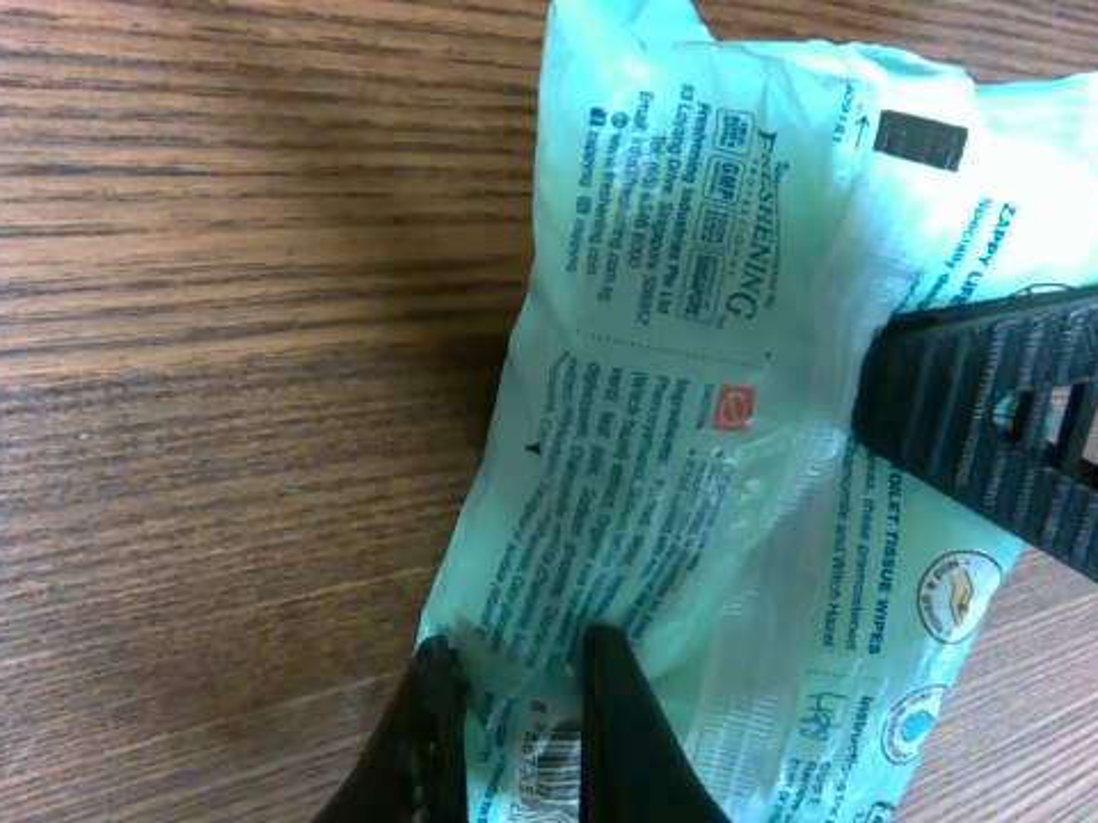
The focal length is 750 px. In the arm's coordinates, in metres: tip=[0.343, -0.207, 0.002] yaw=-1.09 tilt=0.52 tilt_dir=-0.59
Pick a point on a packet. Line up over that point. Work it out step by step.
Packet: pixel (797, 190)
Going straight down, the gripper lands at: (534, 675)
Offset right in the image: about 0.024 m
Offset up in the image: about 0.060 m
Image right, in the arm's axes = (cos(yaw), sin(yaw)) = (cos(-1.09), sin(-1.09)) = (0.462, -0.887)
Image up, in the arm's axes = (-sin(yaw), cos(yaw)) = (0.887, 0.462)
Move = offset right * image right + offset up * image up = 0.024 * (0.462, -0.887) + 0.060 * (0.887, 0.462) = (0.064, 0.006) m
New position = tip + move = (0.343, -0.207) + (0.064, 0.006) = (0.407, -0.201) m
Distance to move = sqrt(0.064^2 + 0.006^2) = 0.064 m
Already lined up (within 0.02 m)? 0.064 >= 0.02, so no
